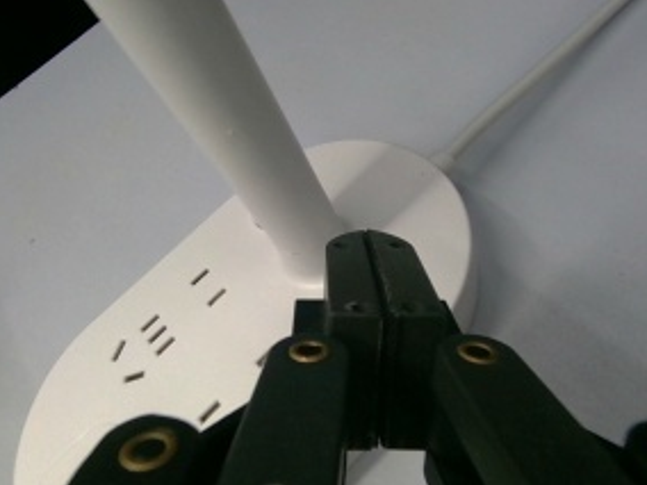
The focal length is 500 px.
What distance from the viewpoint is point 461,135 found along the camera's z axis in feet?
0.67

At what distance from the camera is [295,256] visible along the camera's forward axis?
0.511 ft

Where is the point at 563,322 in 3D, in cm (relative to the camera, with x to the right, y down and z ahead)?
(7.9, 2.6, 16.4)

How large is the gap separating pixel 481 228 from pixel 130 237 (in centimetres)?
17.0

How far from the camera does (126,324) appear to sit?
18.2cm

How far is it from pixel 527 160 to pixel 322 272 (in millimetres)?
99

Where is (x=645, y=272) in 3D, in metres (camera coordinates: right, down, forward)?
(0.105, 0.010, 0.163)

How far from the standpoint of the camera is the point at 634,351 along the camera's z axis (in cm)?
15.3

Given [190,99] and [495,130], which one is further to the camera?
[495,130]

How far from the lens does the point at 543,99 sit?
21.1 centimetres

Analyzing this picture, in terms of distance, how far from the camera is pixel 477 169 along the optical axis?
8.06 inches

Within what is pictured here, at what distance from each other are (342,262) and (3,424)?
0.21m

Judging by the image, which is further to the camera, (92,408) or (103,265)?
(103,265)

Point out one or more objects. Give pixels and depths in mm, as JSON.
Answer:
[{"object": "stem", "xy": [208, 87], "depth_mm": 101}]

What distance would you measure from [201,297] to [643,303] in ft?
0.48

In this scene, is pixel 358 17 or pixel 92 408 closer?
pixel 92 408

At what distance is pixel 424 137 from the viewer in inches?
8.71

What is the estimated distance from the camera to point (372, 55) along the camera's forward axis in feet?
0.86
